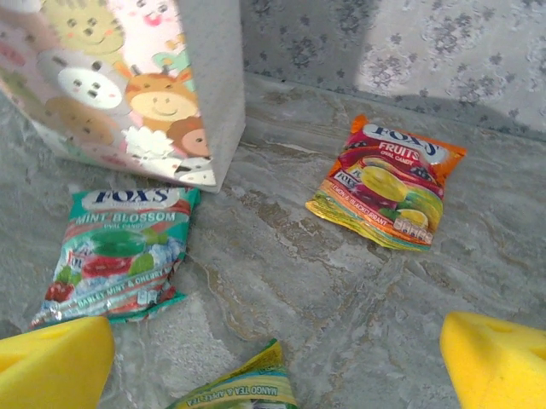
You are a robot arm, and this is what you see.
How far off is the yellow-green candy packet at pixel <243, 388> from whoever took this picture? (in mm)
251 mm.
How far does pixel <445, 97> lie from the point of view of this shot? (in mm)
That's 444 mm.
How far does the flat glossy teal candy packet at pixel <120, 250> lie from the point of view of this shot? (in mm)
Looks like 305 mm.
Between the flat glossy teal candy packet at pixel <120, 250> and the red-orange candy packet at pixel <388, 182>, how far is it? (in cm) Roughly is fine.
It comes to 27 cm.
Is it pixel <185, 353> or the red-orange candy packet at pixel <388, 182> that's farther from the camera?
The red-orange candy packet at pixel <388, 182>, by depth.
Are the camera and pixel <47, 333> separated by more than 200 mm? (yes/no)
no
